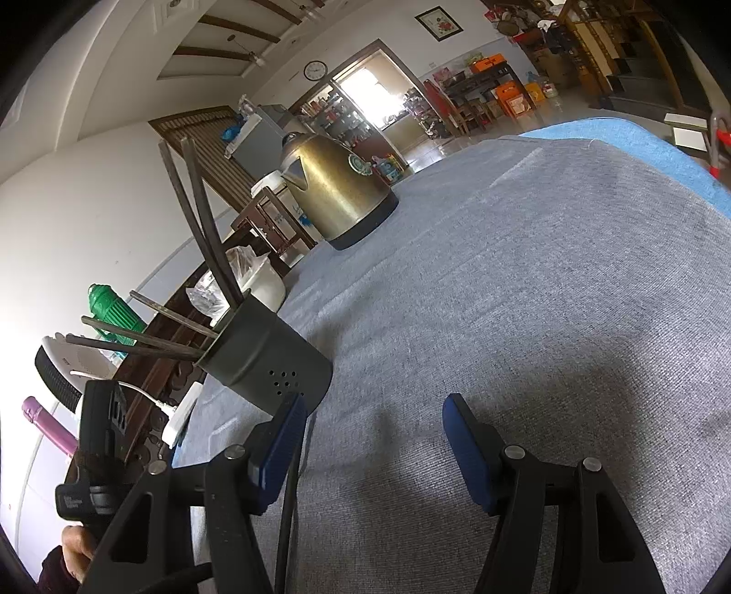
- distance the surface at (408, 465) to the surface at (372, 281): 0.22 meters
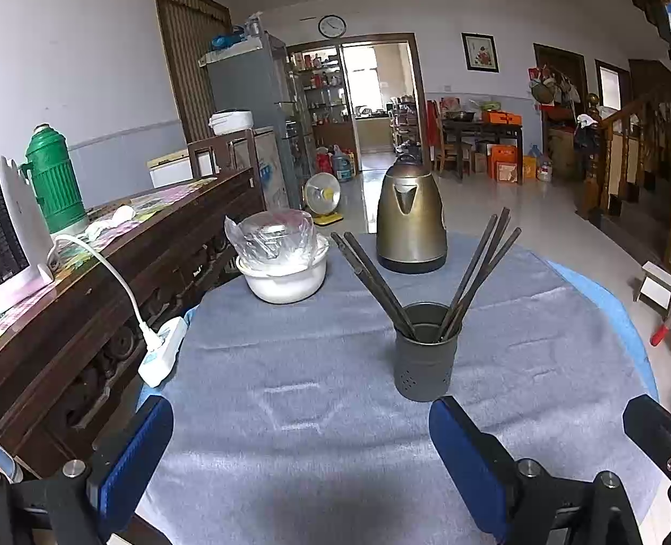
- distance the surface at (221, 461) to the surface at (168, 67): 3.07 meters
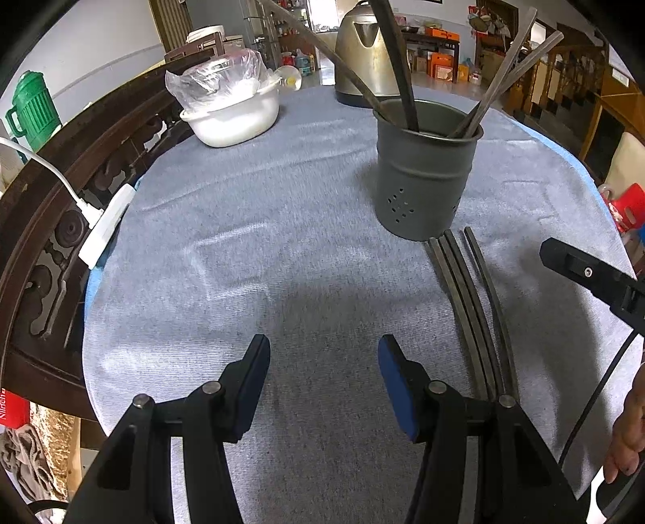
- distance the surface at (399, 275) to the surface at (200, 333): 0.17 meters
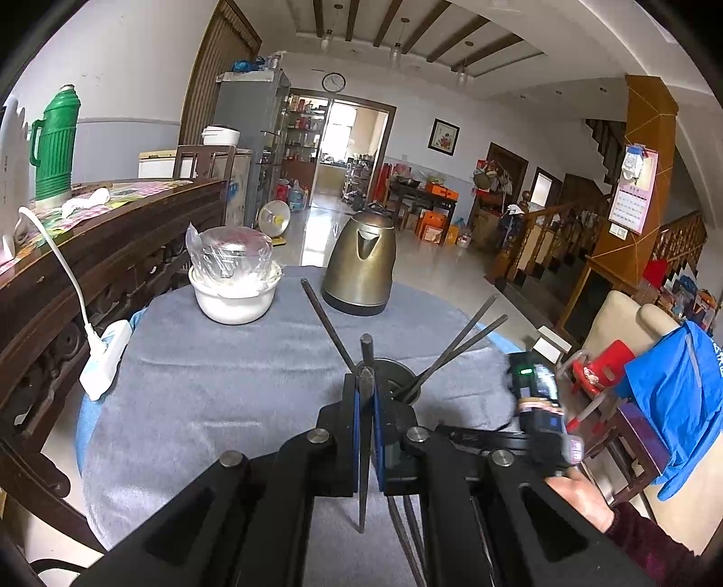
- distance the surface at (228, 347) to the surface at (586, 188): 5.66 meters
